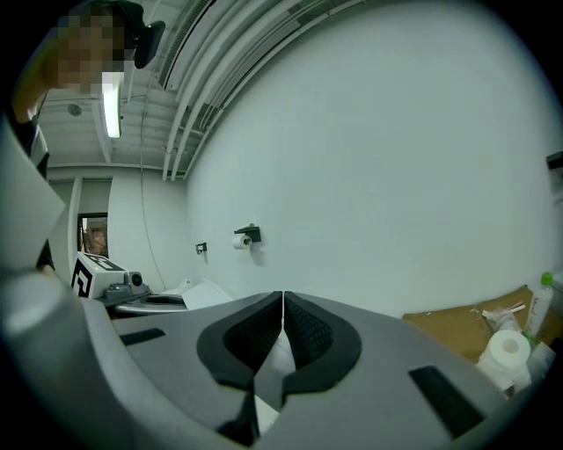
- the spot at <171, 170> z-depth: 205 centimetres
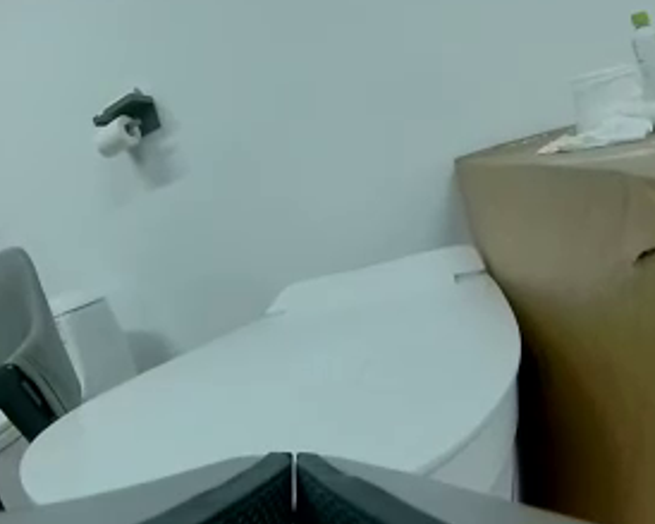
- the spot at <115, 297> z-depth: 117 centimetres
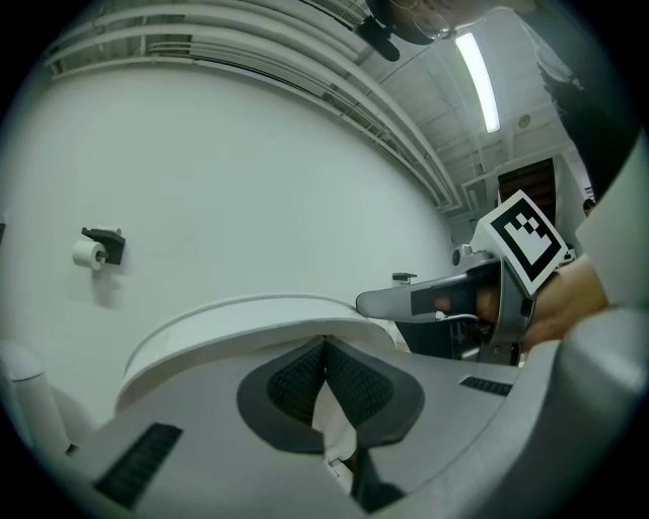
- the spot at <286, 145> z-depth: 80 centimetres
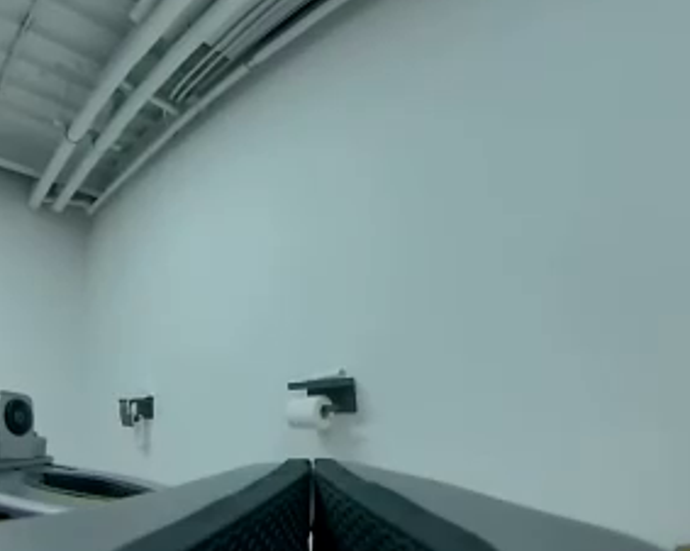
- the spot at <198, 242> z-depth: 155 centimetres
